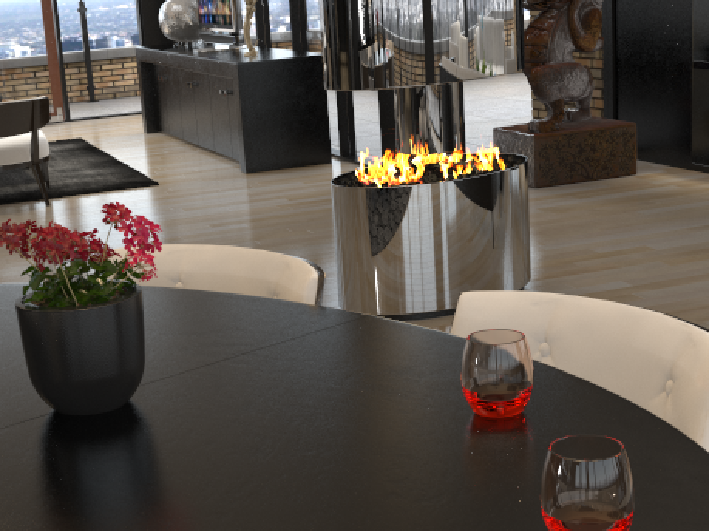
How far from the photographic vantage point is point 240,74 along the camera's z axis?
907 cm

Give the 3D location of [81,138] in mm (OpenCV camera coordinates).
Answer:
(-2363, -1100, 11722)

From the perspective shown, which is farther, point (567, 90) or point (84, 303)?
point (567, 90)

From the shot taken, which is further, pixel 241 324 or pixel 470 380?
pixel 241 324

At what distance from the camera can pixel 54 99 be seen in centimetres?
1313

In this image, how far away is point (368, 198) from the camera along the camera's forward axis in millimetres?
5162

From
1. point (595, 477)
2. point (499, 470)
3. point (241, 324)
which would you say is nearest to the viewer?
point (595, 477)

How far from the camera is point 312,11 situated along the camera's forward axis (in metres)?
9.85

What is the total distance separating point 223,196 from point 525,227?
321 cm

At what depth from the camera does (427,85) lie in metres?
5.28

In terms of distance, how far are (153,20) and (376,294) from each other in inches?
344

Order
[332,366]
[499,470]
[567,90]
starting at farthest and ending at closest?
[567,90], [332,366], [499,470]

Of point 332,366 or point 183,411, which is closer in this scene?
point 183,411

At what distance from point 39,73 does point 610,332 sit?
11.5 m

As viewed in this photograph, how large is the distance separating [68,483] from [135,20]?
1213cm

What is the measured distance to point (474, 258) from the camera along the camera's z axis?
5.30 m

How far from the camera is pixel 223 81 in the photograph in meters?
9.72

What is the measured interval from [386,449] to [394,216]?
3.44m

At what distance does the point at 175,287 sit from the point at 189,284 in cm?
20

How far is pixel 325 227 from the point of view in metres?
7.20

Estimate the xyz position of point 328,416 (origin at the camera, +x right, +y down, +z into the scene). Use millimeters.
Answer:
(-37, 209, 1885)

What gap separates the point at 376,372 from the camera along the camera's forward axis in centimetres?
207

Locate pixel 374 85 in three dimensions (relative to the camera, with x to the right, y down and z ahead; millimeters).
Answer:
(71, -659, 5059)
